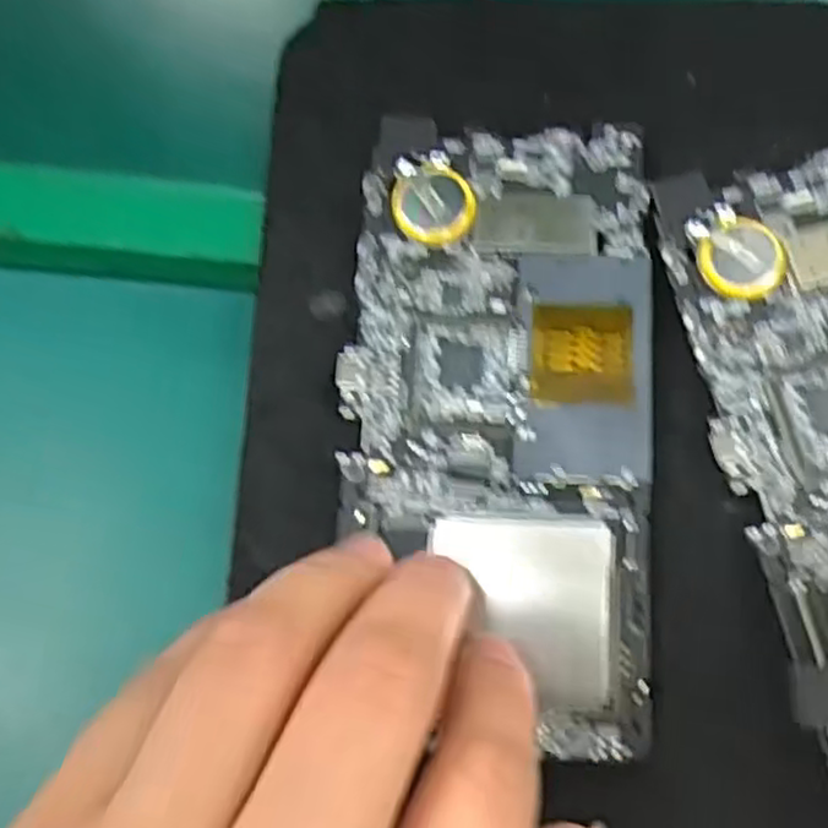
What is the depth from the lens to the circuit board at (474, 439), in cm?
20.8
